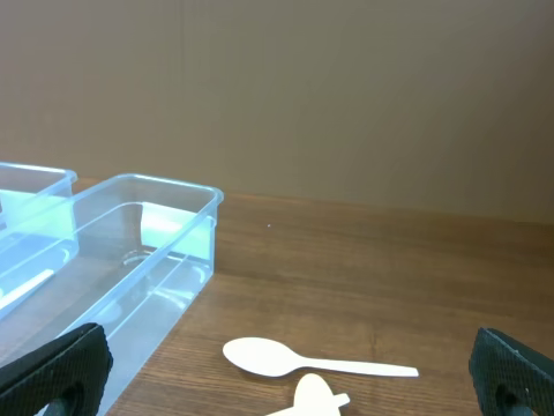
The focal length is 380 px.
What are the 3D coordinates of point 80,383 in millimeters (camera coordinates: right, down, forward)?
(-44, 39, 84)

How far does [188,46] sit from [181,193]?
258mm

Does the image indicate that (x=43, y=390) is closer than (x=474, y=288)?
Yes

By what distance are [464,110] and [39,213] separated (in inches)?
21.75

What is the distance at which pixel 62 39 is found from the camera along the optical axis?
1.837 feet

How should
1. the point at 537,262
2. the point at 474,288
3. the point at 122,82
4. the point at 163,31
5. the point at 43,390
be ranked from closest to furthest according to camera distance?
the point at 43,390, the point at 474,288, the point at 537,262, the point at 163,31, the point at 122,82

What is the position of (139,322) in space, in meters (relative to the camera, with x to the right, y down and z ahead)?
(-0.104, 0.087, 0.287)

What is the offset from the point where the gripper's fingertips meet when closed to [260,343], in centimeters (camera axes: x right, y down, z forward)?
(-1.7, 8.2, 22.9)

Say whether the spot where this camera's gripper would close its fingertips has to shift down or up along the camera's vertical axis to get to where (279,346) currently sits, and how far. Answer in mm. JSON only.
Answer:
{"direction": "down", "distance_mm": 85}

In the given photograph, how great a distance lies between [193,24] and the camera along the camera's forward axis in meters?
0.530

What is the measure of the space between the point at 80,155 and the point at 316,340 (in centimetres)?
52.4

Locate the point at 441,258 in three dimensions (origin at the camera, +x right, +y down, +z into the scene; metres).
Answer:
(0.220, 0.067, 0.493)

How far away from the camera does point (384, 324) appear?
1.223ft

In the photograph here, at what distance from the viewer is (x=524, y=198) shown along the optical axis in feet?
1.952

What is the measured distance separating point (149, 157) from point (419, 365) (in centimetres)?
51.1

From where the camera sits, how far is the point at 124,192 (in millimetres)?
421

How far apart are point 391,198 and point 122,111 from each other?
459mm

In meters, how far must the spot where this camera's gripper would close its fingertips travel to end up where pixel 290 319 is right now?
0.286

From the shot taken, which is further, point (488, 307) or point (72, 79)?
point (72, 79)

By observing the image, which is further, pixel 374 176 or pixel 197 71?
pixel 374 176

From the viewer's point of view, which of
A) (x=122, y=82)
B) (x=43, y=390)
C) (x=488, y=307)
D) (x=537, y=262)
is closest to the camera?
(x=43, y=390)

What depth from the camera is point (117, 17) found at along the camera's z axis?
0.537 metres

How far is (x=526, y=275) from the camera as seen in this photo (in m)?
0.468

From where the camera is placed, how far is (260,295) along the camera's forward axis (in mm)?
401

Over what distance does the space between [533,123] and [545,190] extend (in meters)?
0.118

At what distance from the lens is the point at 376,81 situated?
0.538 meters

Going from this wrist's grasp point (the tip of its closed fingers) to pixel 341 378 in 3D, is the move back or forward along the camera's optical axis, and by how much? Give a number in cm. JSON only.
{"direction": "forward", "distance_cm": 21.5}
